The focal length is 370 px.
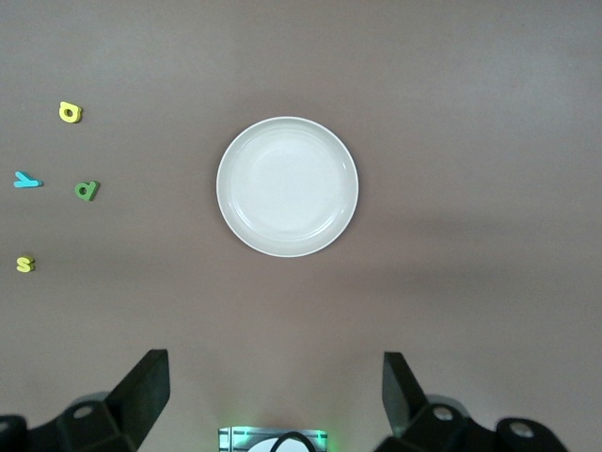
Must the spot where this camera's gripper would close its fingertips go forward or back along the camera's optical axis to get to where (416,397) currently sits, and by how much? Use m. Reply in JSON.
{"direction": "back", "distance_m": 0.049}

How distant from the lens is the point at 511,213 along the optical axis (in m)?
0.545

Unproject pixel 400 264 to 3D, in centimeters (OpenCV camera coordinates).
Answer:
(15.0, 5.7, 56.5)

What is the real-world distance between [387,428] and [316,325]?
247mm

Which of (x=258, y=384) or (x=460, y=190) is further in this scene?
(x=258, y=384)

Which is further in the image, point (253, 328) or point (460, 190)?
point (253, 328)

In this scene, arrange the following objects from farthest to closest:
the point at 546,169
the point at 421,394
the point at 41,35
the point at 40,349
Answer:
the point at 40,349
the point at 546,169
the point at 41,35
the point at 421,394

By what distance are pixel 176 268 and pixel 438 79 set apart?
0.471 meters

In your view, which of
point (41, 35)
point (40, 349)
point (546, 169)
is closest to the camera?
point (41, 35)

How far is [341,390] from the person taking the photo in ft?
2.060

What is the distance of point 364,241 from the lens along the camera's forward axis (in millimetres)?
555

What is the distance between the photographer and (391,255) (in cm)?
56.1

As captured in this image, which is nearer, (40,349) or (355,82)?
(355,82)

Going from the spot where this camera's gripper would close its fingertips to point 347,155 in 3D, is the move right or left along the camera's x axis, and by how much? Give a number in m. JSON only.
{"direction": "right", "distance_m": 0.071}

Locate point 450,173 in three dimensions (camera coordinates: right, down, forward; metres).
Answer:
(0.214, -0.078, 0.528)

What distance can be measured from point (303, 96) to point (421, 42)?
0.564 ft

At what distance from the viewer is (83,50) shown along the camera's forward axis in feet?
1.573

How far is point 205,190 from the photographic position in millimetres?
533

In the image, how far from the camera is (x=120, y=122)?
0.505m

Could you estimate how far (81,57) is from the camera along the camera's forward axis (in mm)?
482

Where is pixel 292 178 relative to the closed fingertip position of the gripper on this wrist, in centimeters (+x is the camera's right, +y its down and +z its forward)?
(-0.5, -13.0, 36.2)

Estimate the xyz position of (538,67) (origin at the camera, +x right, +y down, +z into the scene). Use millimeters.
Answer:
(320, -218, 490)

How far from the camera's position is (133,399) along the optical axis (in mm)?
117

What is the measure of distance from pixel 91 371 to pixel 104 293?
0.500 feet

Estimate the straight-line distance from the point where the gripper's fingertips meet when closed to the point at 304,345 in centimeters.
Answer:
46.0

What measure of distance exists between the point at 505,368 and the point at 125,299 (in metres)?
0.643

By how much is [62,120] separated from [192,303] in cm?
32.4
